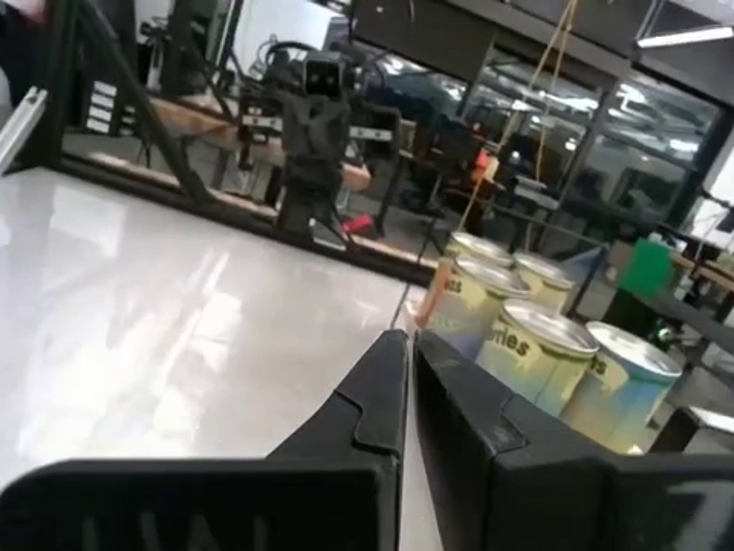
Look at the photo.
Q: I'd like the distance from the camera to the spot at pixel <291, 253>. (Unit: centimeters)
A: 70.5
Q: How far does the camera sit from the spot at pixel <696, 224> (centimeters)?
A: 414.8
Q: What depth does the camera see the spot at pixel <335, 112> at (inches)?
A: 21.2
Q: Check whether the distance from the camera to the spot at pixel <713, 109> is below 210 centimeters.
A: no
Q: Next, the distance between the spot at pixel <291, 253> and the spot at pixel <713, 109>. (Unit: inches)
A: 184.4
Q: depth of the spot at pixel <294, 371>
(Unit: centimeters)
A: 42.4
